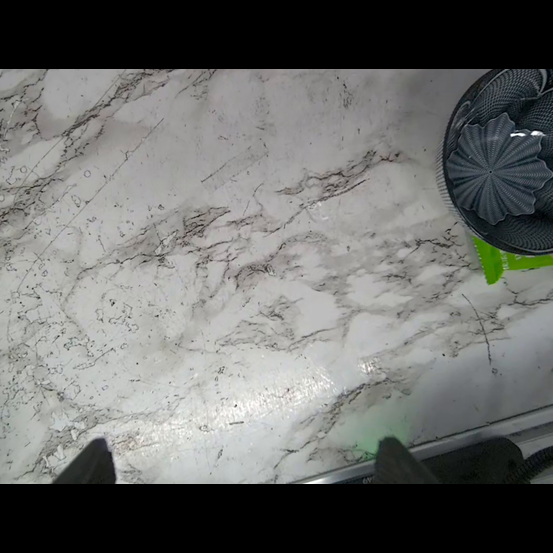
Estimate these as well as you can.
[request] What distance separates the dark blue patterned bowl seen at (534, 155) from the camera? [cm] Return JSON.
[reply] {"answer_cm": 27.3}
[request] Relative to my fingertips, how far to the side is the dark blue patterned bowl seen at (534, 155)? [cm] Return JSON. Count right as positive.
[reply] {"right_cm": 20.9}
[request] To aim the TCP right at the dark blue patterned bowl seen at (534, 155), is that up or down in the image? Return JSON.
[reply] {"answer": "up"}
